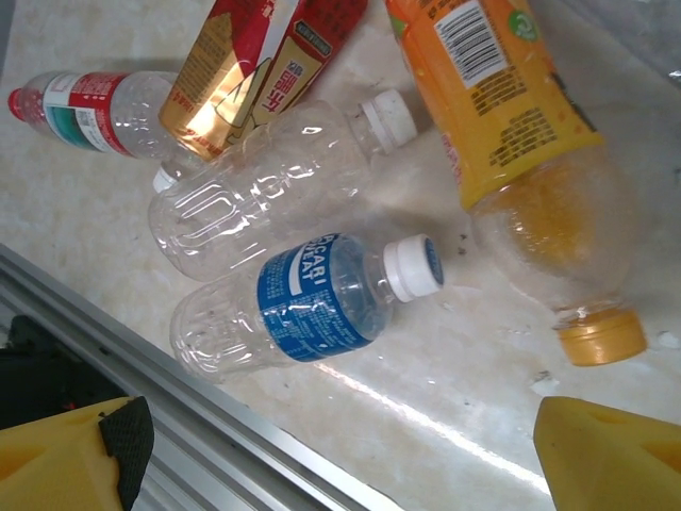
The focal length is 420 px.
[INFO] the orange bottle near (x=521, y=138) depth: 0.161 metres.
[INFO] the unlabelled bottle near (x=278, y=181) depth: 0.229 metres.
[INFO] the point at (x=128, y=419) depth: 0.085 metres.
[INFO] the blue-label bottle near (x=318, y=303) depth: 0.201 metres.
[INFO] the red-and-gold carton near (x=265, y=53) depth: 0.231 metres.
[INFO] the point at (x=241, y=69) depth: 0.235 metres.
